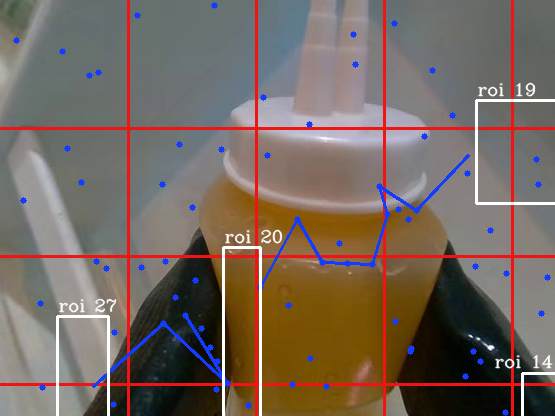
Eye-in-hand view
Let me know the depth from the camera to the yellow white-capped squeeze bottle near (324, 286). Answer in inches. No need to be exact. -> 2
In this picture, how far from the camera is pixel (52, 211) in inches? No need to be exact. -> 6
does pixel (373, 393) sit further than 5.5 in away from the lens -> no
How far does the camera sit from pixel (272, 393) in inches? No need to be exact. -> 3
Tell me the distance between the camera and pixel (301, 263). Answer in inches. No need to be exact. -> 2
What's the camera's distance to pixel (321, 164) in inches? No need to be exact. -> 2
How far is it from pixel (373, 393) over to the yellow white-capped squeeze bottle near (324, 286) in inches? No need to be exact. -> 1
